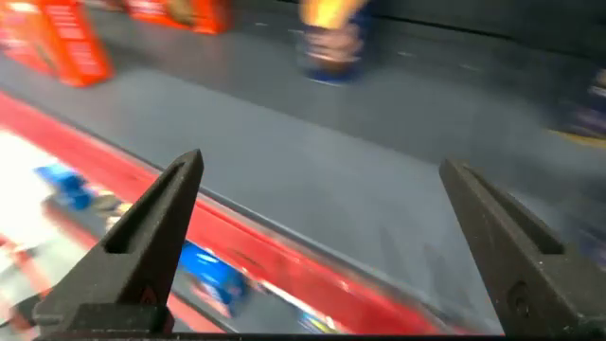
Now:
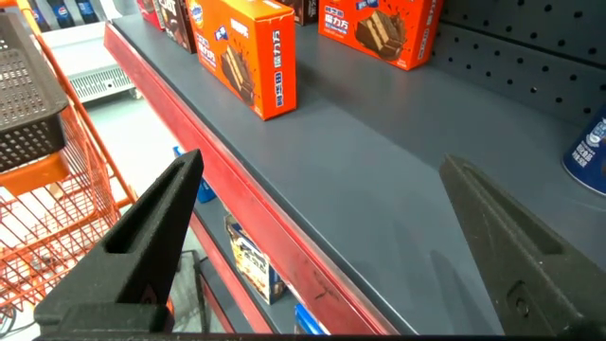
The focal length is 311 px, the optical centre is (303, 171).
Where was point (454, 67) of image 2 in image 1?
[252, 26]
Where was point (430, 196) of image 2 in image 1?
[215, 111]
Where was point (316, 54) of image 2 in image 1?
[135, 34]
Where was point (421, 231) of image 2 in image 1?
[205, 132]
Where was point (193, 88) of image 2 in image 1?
[6, 77]
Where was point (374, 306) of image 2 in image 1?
hidden
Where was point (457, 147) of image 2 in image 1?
[243, 77]
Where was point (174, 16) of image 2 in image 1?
out of view
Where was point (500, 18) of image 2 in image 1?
out of view
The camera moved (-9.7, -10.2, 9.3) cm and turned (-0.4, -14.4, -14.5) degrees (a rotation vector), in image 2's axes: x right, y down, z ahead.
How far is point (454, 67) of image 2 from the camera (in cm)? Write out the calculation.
In image 1: (252, 26)
Lens distortion: small
Corrected for the turn = (252, 26) rotated by (0.4, 14.4, 14.5) degrees = (368, 24)
Disparity in x = 368 − 454 = -86 px
Pixels from centre = 368 − 303 = 65 px
Depth = (focal length × move right − pixels from centre × move ahead) ÷ disparity = (311 × (-9.7) − 65 × 9.3) ÷ (-86) = (-3016.7 − 604.5) ÷ (-86) = -3621.2 ÷ (-86) = 42.1 cm
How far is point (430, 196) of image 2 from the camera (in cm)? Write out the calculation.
In image 1: (215, 111)
Lens distortion: small
Corrected for the turn = (215, 111) rotated by (0.4, 14.4, 14.5) degrees = (312, 101)
Disparity in x = 312 − 430 = -118 px
Pixels from centre = 312 − 303 = 9 px
Depth = (focal length × move right − pixels from centre × move ahead) ÷ disparity = (311 × (-9.7) − 9 × 9.3) ÷ (-118) = (-3016.7 − 83.7) ÷ (-118) = -3100.4 ÷ (-118) = 26.3 cm
